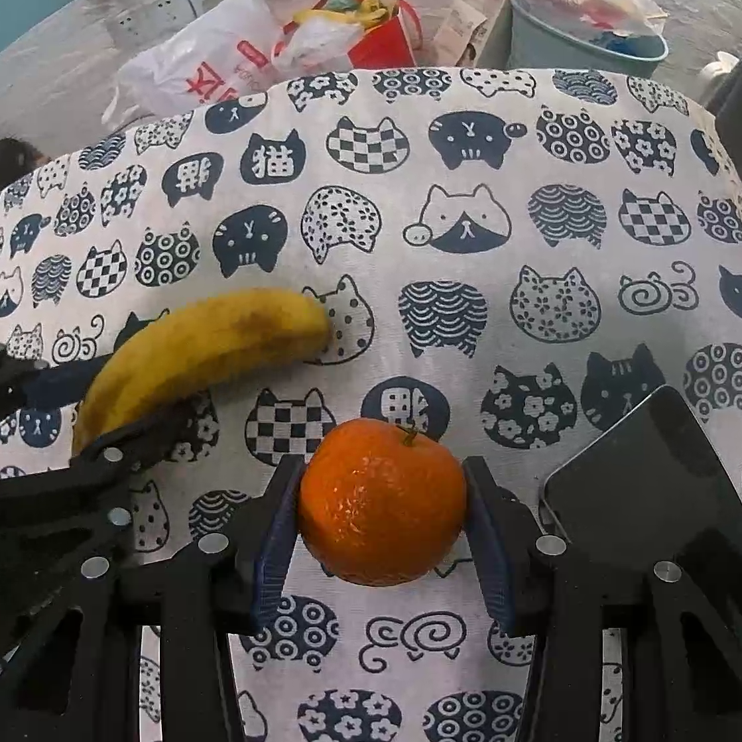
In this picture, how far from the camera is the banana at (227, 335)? Maybe 14.6 centimeters.
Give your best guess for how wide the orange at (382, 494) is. About 4.2 centimeters, judging by the image.
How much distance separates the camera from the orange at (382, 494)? Roughly 9.1 centimeters.
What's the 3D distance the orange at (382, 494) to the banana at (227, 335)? That's roughly 9.0 centimeters.
